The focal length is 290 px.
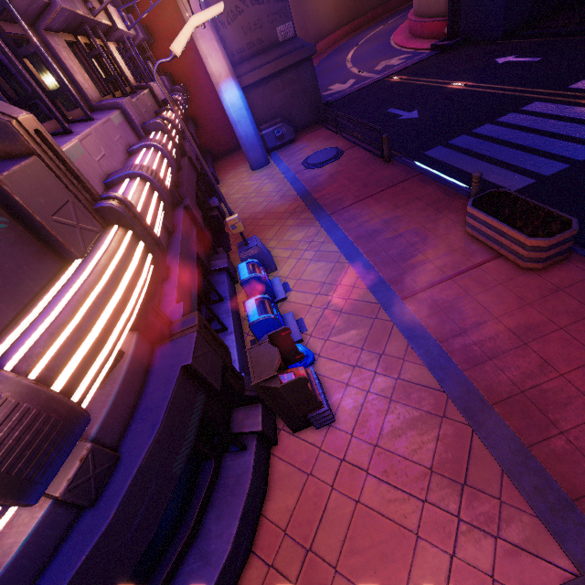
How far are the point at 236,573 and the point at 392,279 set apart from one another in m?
6.51

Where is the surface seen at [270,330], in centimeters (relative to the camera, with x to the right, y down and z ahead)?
(-51, 87, 671)

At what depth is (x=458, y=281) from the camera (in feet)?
22.5

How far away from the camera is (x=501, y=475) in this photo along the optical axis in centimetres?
423

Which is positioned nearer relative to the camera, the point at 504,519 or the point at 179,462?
the point at 179,462

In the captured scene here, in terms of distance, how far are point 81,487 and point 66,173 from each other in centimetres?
287

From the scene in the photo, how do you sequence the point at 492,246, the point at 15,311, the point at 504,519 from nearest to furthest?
1. the point at 15,311
2. the point at 504,519
3. the point at 492,246

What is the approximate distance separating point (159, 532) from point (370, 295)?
19.8 feet

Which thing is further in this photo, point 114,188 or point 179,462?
point 114,188

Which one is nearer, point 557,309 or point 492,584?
point 492,584

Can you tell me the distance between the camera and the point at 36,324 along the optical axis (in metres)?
2.00

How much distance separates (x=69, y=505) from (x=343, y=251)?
794 cm

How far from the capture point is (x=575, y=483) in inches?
155

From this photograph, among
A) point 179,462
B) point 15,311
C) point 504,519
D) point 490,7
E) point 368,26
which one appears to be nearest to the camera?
point 15,311

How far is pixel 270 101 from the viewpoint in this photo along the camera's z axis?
58.7ft

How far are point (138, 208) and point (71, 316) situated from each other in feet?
5.94

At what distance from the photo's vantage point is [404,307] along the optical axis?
6805 mm

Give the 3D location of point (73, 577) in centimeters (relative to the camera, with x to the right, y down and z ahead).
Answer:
(-181, 235, 241)

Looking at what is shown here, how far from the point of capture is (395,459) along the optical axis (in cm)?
480

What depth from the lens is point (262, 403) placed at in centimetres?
554

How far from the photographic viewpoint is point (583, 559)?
11.4 feet

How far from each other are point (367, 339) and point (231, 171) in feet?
50.7

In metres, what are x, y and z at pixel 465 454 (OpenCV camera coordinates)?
(2.69, 2.52, 4.54)
